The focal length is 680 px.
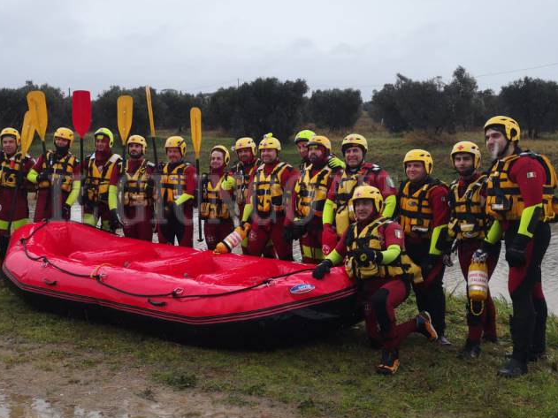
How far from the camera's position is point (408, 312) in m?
5.98

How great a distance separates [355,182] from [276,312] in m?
1.28

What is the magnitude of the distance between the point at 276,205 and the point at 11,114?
2012 centimetres

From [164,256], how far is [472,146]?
285 cm

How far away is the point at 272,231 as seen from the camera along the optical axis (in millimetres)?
6073

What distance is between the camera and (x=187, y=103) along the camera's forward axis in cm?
2751

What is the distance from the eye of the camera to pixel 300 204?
229 inches

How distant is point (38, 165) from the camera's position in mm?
6777

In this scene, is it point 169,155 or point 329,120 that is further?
point 329,120

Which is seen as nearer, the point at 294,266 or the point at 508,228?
the point at 508,228

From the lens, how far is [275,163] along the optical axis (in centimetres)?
610

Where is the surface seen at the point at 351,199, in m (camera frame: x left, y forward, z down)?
(-0.51, 4.94, -0.07)

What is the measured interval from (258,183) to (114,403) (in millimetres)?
2673

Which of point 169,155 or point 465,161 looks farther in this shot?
point 169,155

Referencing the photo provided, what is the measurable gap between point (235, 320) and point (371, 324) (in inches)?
37.7

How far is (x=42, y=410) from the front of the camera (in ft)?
12.0

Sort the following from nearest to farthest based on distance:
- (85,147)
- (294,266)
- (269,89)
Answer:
1. (294,266)
2. (85,147)
3. (269,89)

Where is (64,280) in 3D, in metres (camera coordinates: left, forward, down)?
(1.71, 5.31, 0.57)

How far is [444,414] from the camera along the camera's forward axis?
3825 millimetres

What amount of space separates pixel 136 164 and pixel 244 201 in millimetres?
1367

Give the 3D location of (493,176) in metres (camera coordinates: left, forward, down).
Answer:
(-1.37, 4.49, -0.21)

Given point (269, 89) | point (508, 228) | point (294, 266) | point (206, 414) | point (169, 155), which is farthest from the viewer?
point (269, 89)

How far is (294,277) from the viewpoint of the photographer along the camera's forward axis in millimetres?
4763
